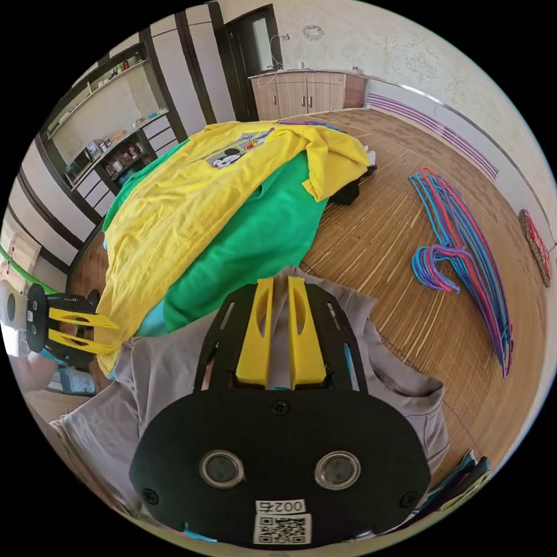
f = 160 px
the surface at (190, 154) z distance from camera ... 41.2 cm.
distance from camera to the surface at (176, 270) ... 21.8 cm.
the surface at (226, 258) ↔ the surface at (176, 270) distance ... 8.1 cm.
